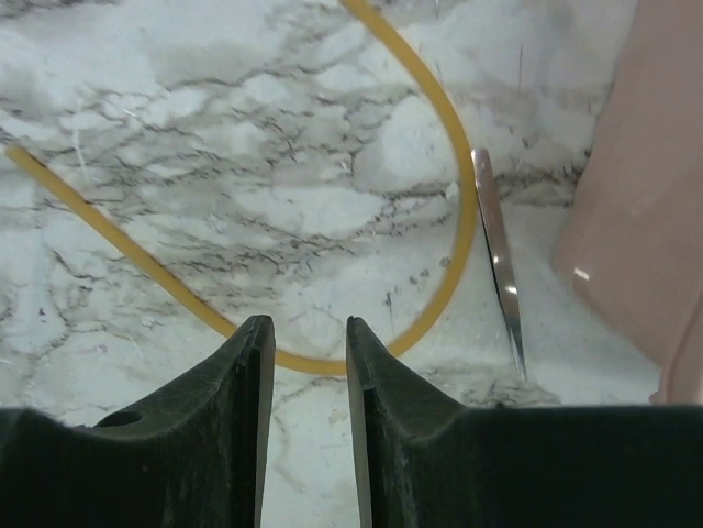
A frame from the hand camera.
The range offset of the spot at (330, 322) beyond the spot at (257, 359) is 14.9 cm.
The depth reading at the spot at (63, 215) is 24.5 cm.
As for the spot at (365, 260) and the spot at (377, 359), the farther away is the spot at (365, 260).
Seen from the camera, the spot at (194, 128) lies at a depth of 23.7 cm.
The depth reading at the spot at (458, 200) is 24.4 cm.
